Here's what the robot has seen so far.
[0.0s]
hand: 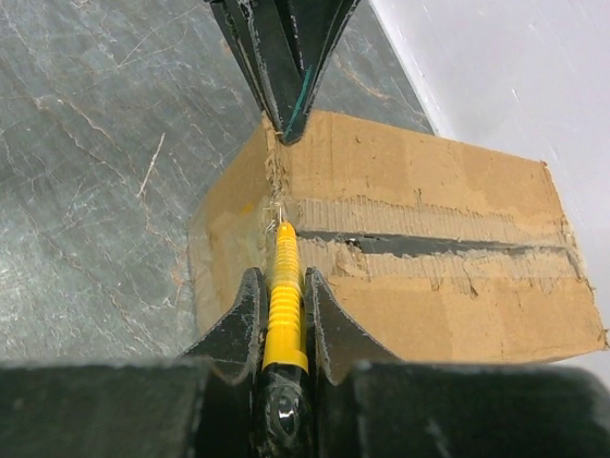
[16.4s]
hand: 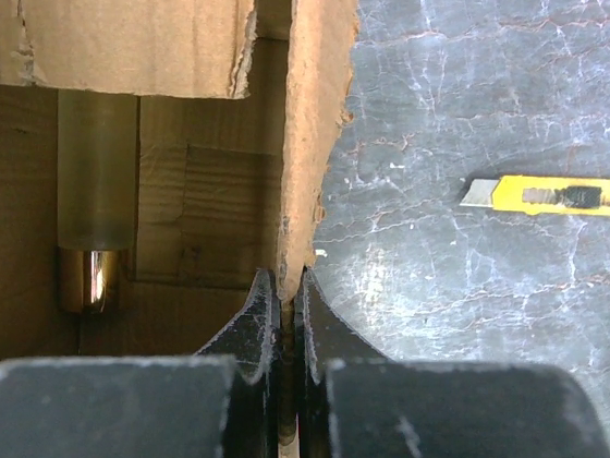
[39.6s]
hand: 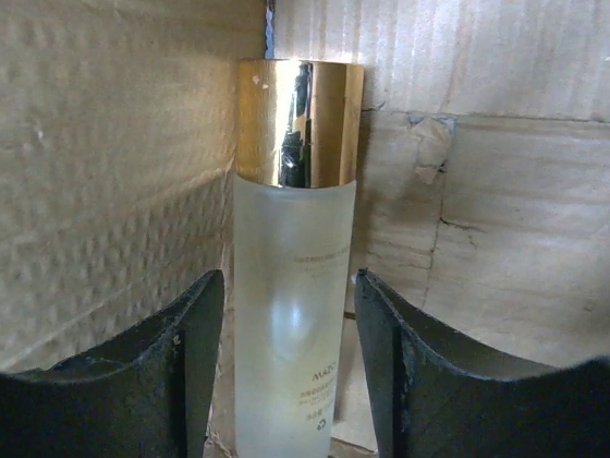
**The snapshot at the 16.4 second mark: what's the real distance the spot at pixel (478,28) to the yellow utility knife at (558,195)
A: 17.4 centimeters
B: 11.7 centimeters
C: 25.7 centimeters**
B

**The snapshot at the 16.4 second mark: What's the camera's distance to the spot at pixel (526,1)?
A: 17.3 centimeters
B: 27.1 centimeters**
B

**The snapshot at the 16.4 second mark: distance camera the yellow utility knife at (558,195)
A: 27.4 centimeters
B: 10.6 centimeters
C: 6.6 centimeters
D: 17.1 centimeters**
A

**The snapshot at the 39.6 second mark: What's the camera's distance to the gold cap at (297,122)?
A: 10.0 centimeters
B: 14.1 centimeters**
B

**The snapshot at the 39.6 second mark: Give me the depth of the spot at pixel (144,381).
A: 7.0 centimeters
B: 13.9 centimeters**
A

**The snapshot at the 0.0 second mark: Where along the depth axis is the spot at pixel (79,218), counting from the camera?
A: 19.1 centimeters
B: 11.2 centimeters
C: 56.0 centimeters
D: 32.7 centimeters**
D

